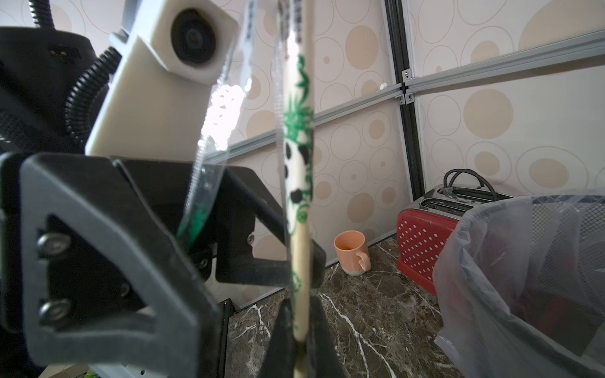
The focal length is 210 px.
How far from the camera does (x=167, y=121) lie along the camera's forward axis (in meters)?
0.109

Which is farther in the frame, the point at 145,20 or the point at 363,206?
the point at 363,206

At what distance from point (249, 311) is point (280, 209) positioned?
2.072 feet

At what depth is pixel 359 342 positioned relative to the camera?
1.507 ft

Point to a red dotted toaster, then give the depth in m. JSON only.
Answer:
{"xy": [423, 243], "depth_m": 0.464}

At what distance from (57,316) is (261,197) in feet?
0.271

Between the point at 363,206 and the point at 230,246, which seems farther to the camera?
the point at 363,206

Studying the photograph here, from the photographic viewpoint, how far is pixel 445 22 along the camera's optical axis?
0.490m

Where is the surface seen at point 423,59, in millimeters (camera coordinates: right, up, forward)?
(326, 327, 578)

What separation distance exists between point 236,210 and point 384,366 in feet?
1.501

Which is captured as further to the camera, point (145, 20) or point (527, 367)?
point (527, 367)

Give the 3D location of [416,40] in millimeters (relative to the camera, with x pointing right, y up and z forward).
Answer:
(308, 373, 576)

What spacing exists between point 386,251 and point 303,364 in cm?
66.5

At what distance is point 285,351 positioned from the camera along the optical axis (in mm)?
66

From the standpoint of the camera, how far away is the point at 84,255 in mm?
75

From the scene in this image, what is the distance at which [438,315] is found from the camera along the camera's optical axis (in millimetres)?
459

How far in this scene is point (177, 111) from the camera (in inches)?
4.30

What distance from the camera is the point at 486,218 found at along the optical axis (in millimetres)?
284
